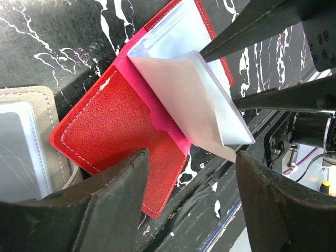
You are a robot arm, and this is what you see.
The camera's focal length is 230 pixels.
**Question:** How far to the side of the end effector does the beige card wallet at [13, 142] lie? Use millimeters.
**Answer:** 87 mm left

